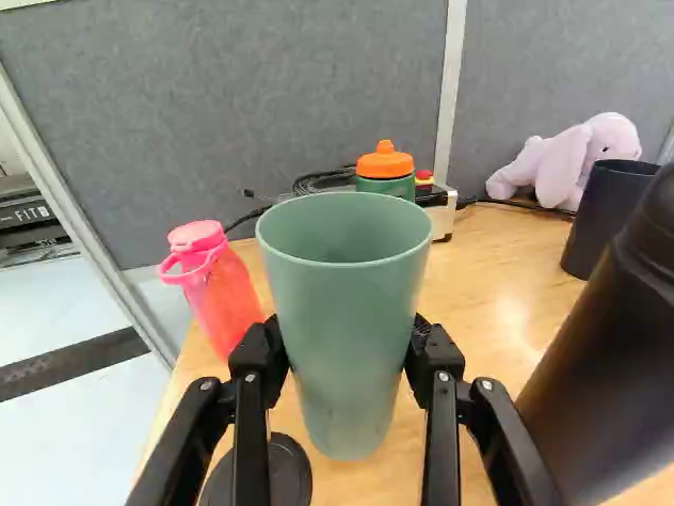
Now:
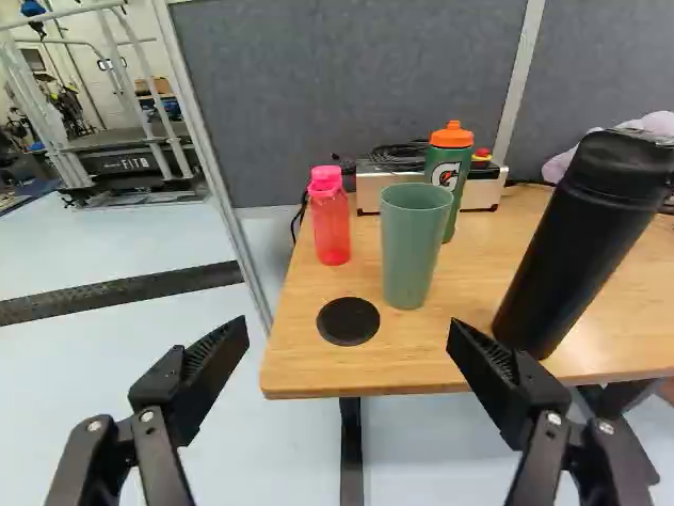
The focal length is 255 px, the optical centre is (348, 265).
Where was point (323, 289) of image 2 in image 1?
hidden
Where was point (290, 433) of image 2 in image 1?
out of view
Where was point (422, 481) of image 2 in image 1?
out of view
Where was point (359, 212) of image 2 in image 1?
hidden
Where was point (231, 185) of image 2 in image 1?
[112, 242]
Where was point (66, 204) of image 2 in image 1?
out of view
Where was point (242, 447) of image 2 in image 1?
out of view
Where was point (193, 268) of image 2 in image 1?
[105, 337]
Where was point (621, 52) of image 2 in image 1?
[549, 55]
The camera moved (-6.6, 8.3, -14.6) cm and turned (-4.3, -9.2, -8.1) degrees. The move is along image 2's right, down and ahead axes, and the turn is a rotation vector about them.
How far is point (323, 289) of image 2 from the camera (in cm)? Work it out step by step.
Match in image 1: hidden, so can't triangulate
Depth ≈ 43.4 cm
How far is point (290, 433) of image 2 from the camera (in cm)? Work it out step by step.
Match in image 1: out of view, so can't triangulate
Depth ≈ 86.9 cm
